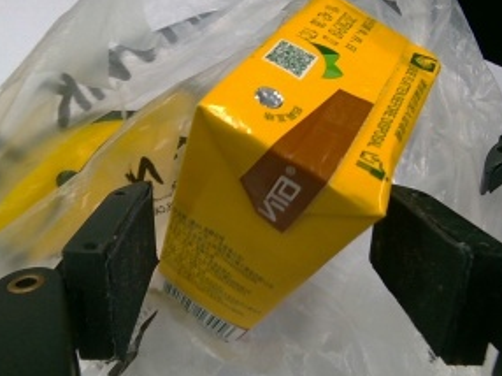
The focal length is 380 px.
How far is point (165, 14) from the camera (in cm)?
25.6
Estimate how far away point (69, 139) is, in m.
0.17
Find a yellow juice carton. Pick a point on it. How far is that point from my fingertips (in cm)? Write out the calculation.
Where the fingertips would meet: at (260, 210), depth ≈ 11.2 cm
Yellow juice carton: at (294, 160), depth ≈ 7.0 cm
Forward = object depth − fingertip depth = 7.0 − 11.2 = -4.2 cm
Right of the fingertips ≈ 0.3 cm
Down from the fingertips ≈ -1.0 cm
Straight-line distance = √(forward² + right² + down²) = √((-4.2)² + 0.3² + (-1.0)²) = 4.3 cm
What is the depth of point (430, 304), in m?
0.08
